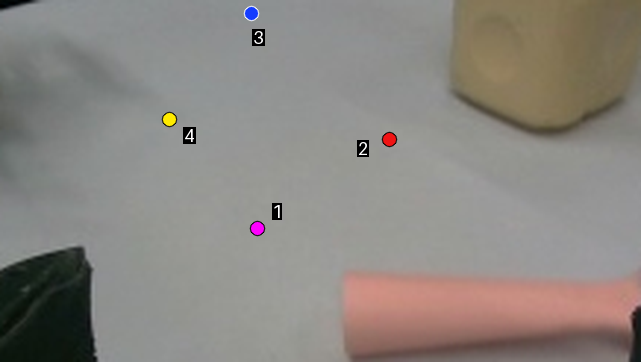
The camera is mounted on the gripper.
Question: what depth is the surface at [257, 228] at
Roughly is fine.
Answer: 30 cm

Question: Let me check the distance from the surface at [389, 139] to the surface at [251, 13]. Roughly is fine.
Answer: 21 cm

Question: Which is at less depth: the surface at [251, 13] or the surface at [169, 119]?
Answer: The surface at [169, 119]

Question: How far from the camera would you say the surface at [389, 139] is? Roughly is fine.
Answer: 35 cm

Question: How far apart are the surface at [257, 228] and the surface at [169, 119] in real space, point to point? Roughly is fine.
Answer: 12 cm

